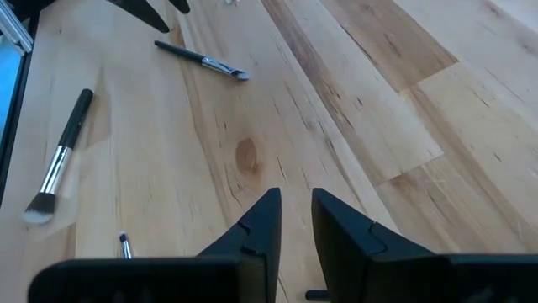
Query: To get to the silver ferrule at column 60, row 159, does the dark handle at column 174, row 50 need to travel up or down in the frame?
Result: down
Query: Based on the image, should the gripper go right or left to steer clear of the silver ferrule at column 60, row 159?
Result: right
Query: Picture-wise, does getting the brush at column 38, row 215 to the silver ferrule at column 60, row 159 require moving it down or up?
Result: up
